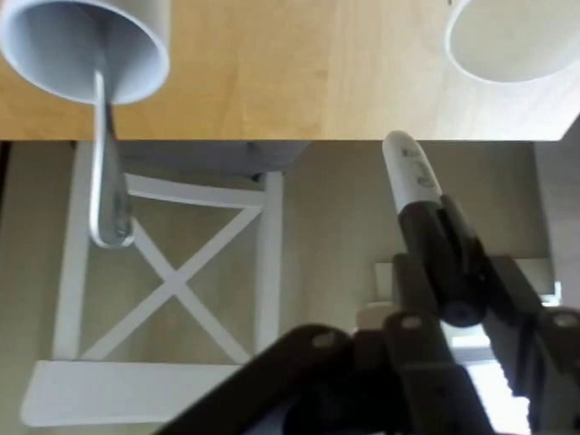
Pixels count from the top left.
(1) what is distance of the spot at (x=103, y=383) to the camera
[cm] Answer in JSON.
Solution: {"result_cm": 99.4}
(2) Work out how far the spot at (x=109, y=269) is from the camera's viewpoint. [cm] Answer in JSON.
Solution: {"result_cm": 114.2}
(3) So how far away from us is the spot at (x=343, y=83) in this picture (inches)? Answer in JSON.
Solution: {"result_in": 19.8}
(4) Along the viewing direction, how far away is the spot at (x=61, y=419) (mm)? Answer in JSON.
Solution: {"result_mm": 951}
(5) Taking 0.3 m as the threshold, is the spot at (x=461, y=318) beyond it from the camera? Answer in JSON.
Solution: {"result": false}
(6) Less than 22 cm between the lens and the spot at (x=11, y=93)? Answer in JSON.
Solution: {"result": false}
